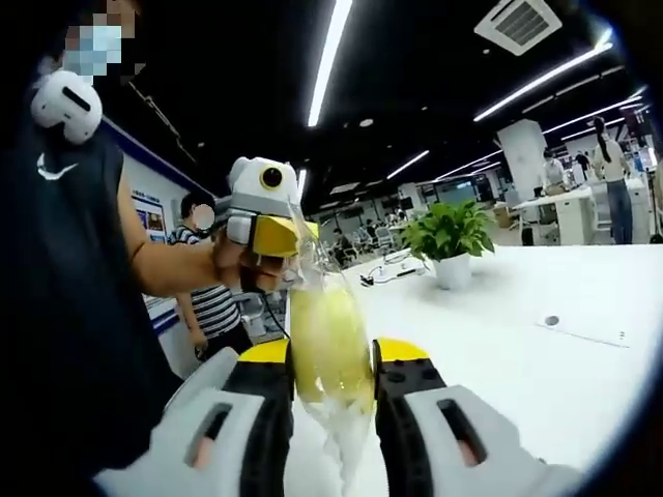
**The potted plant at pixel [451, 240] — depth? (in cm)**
About 65.7 centimetres from the camera.

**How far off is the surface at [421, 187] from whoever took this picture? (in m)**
It's about 5.503 metres away.

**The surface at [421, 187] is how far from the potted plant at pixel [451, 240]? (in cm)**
About 546.3 centimetres.

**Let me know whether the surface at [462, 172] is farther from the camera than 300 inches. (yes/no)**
No

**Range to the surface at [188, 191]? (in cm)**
Depth: 275.8 centimetres.

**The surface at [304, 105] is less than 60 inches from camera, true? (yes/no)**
No

